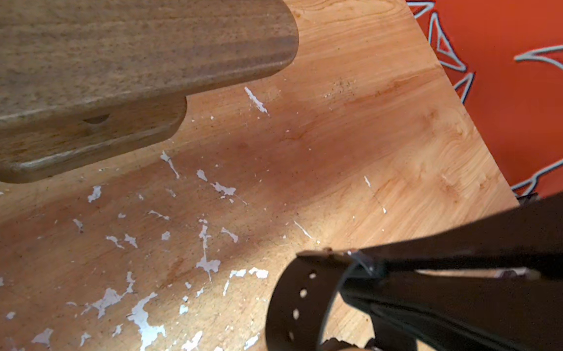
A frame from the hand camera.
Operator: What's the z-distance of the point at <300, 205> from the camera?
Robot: 29.1 cm
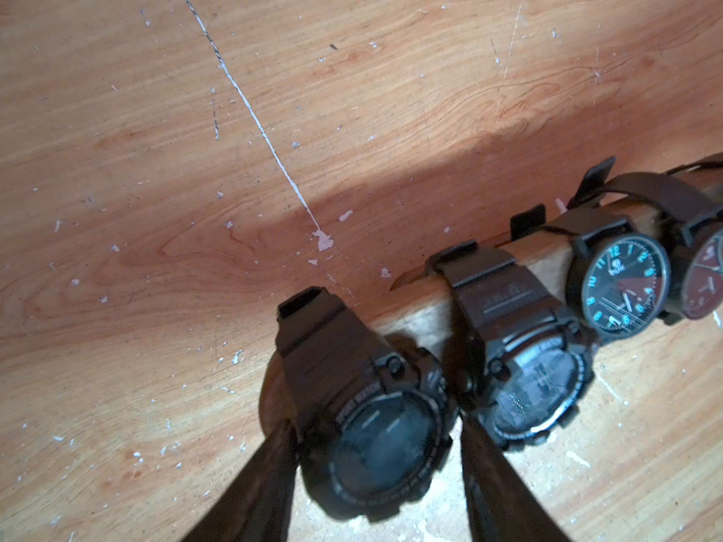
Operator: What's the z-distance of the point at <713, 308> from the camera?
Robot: 12.4 cm
